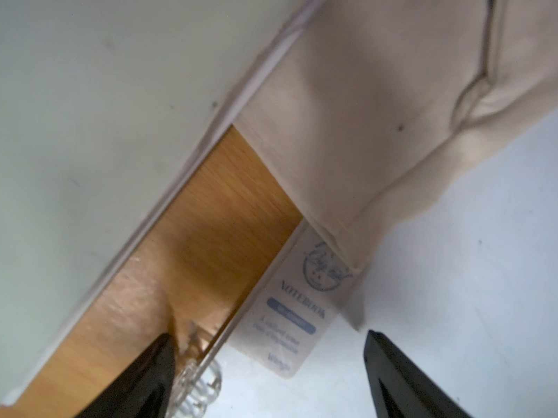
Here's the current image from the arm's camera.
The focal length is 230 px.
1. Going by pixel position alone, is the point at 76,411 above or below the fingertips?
Below
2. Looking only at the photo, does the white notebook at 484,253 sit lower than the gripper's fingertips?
No
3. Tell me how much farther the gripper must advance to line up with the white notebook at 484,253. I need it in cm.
About 2.2 cm
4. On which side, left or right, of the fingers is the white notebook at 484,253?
Right
